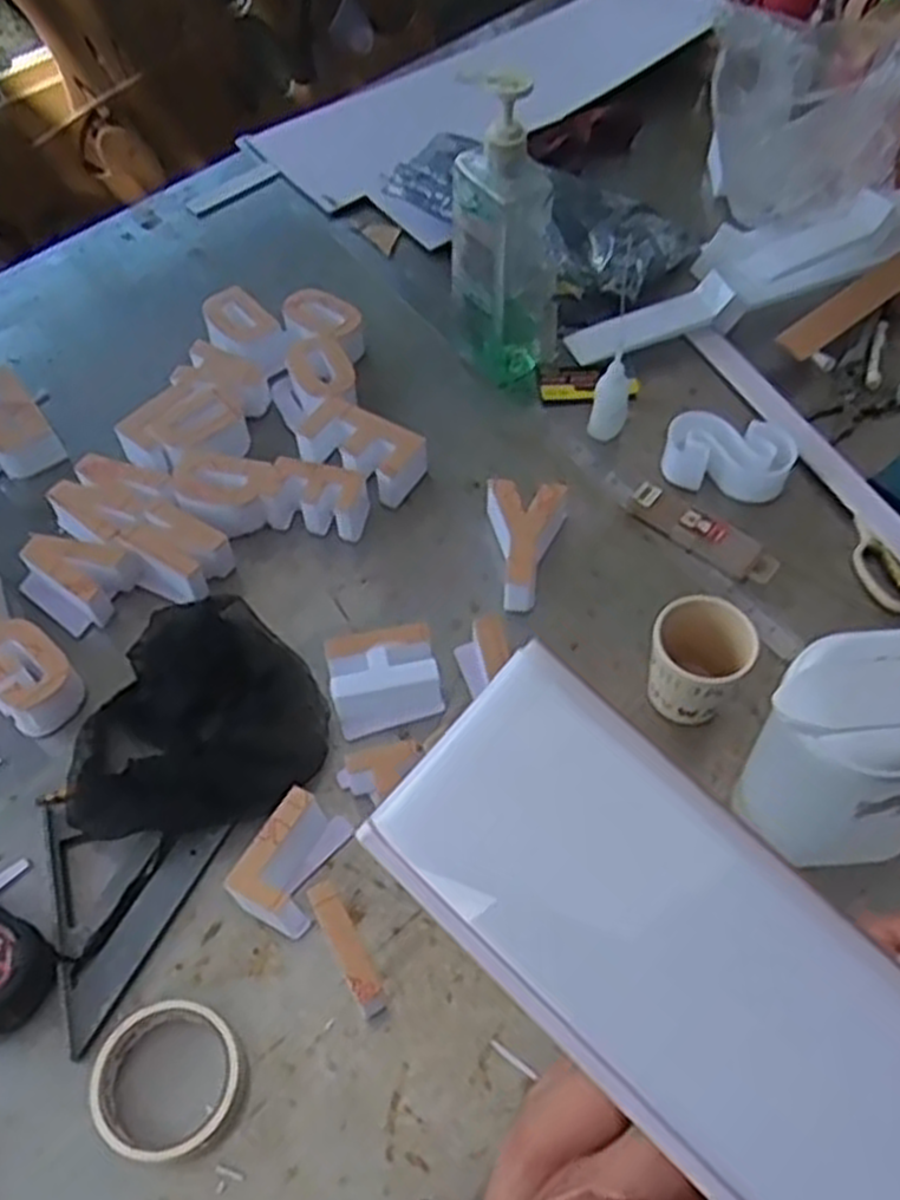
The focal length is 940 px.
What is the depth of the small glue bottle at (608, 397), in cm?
88.5
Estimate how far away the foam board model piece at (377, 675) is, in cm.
74.2
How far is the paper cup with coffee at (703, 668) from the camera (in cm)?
71.8
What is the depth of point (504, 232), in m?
0.825
